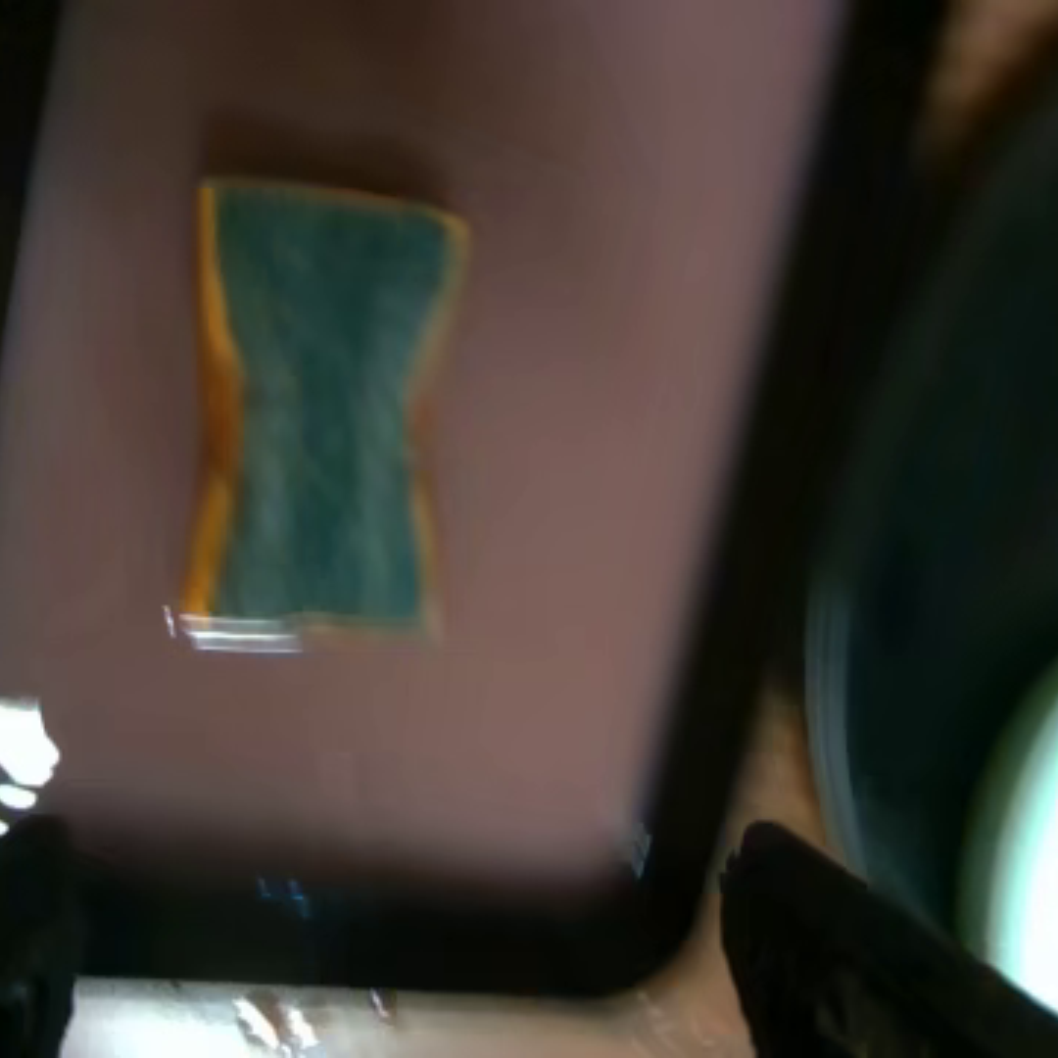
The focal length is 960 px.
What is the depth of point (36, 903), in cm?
8.7
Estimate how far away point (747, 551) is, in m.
0.252
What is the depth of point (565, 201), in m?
0.224
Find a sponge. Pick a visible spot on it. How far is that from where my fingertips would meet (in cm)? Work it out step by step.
Where the fingertips would meet: at (392, 868), depth ≈ 9.5 cm
Sponge: at (318, 409), depth ≈ 19.4 cm
Ahead = object depth - fingertip depth = 19.4 - 9.5 = 9.9 cm
Right of the fingertips ≈ -1.6 cm
Down from the fingertips ≈ -5.8 cm
Distance = √(ahead² + right² + down²) = √(9.9² + (-1.6)² + (-5.8)²) = 11.6 cm
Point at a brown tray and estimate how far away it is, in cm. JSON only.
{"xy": [601, 442], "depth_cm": 23.7}
